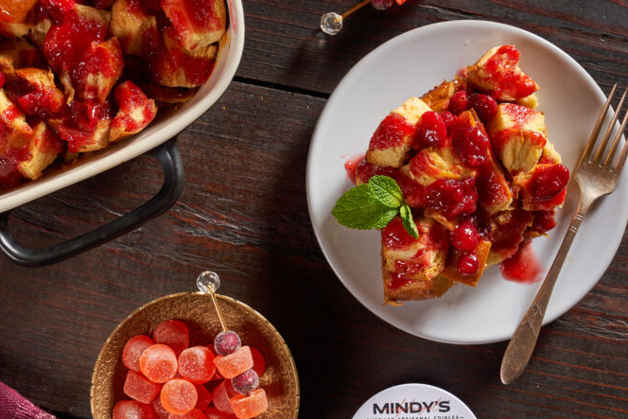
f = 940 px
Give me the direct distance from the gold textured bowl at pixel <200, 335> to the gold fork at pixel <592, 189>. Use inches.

Roughly 8.7 inches.

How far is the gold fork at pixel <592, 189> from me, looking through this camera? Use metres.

It's about 0.488 metres away.

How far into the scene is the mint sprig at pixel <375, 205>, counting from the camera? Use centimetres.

45.4 centimetres from the camera.

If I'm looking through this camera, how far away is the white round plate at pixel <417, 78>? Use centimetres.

Roughly 49.3 centimetres.

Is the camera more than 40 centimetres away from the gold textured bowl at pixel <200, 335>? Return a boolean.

true

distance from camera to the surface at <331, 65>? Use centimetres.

51.1 centimetres, roughly.

